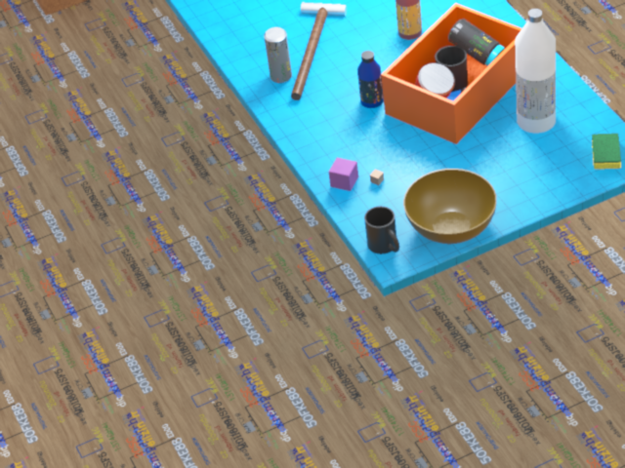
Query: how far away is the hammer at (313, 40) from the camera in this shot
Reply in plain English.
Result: The camera is 14.3 feet from the hammer at (313, 40).
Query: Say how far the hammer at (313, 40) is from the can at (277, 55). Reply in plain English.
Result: Looks like 0.5 feet.
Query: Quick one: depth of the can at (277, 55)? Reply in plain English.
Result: Depth: 13.9 feet.
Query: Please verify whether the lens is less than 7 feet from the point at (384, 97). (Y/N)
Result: N
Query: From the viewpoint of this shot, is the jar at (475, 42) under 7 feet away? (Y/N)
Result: N
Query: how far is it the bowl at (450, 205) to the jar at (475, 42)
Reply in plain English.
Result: I'd say 1.5 feet.
